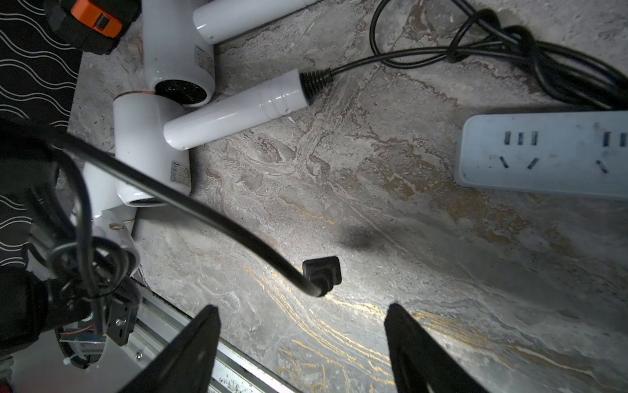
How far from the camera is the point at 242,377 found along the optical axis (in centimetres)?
23.2

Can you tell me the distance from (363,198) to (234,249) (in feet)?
0.508

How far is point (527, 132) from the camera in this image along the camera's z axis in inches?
5.49

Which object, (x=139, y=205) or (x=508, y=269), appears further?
(x=139, y=205)

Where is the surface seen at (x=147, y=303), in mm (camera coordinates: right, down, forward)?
(-217, 143, 303)

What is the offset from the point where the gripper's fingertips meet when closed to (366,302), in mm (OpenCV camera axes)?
(54, 39, 97)

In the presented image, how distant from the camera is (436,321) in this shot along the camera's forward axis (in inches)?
6.70

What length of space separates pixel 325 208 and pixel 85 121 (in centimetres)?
51.2

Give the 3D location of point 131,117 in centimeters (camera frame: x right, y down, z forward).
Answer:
(-19.3, -7.9, 24.6)

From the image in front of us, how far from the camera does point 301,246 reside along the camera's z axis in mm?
221

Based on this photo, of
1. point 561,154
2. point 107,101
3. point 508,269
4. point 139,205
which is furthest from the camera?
point 107,101

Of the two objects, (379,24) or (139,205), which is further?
(139,205)

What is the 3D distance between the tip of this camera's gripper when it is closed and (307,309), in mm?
129

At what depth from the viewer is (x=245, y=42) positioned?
0.279 metres

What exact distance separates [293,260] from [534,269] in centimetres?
18.5

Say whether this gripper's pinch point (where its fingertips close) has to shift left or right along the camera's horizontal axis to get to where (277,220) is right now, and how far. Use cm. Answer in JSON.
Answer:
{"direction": "left", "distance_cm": 2.9}

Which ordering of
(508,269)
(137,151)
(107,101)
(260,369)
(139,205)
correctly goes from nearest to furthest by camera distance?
1. (508,269)
2. (260,369)
3. (137,151)
4. (139,205)
5. (107,101)

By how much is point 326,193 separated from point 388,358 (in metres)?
0.140

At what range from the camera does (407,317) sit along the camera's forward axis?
0.083 m

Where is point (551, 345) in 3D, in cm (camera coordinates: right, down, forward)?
(16.2, 9.3, 14.4)

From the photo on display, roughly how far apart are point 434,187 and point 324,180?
0.095 meters

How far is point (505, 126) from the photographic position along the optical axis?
0.473ft

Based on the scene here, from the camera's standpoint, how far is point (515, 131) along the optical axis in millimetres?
142

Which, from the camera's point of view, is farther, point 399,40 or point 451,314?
point 399,40

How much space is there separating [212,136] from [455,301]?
269 mm

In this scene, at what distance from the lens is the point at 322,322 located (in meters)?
0.205

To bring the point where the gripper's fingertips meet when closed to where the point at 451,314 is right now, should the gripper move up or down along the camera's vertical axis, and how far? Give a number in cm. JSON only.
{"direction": "down", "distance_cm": 3.6}
